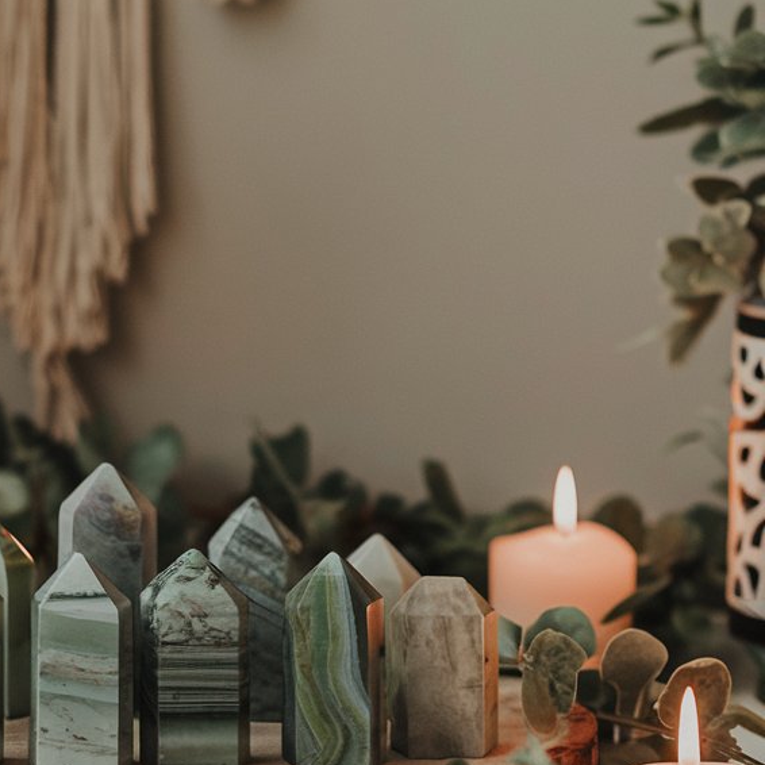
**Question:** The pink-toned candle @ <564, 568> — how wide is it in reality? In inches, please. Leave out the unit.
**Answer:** 2.1

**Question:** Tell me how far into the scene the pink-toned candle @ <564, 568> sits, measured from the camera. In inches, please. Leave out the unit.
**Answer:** 39.5

